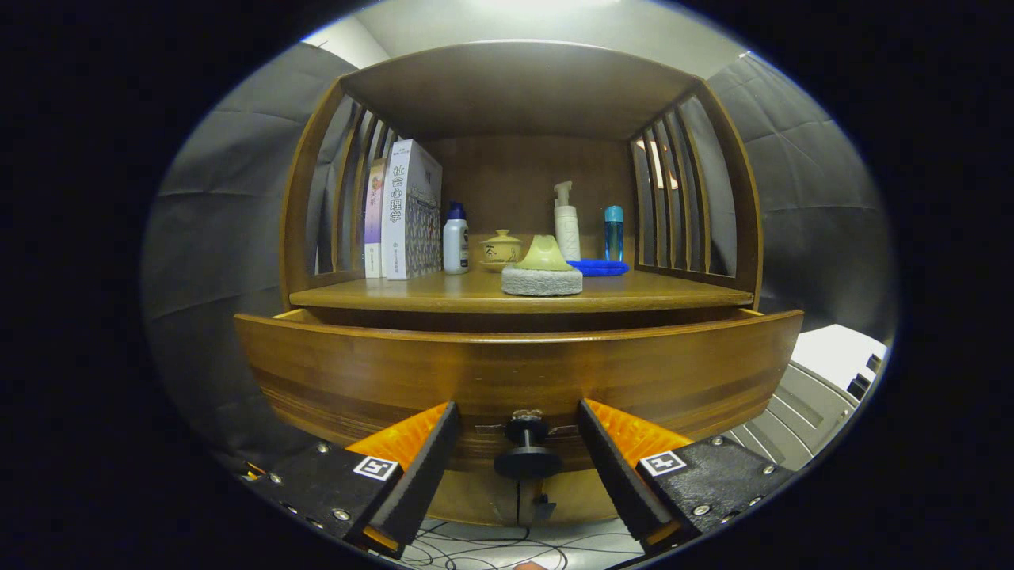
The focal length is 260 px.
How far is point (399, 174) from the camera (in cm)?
31.1
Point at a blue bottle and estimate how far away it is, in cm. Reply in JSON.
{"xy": [614, 212], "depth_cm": 42.7}
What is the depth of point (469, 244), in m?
0.54
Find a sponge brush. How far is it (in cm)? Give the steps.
Location: (523, 282)
Edges: (501, 279), (582, 284)
Span in pixels = √((582 − 501)² + (284 − 279)²) = 81 px
Physical span ≈ 7.2 cm
Depth = focal length × physical span ÷ span in pixels = 260 × 7.2 ÷ 81 = 23.1 cm
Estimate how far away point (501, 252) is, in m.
0.42
